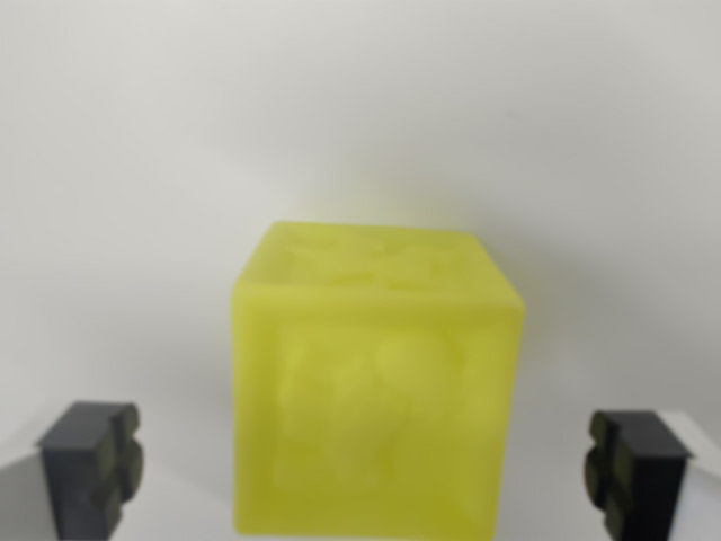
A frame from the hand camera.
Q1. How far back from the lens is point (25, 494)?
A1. 8.4 centimetres

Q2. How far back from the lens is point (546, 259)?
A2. 15.7 centimetres

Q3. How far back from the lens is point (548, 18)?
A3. 14.0 centimetres

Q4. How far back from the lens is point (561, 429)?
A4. 17.2 centimetres

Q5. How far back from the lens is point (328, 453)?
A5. 11.7 centimetres

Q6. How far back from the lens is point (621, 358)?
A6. 16.6 centimetres

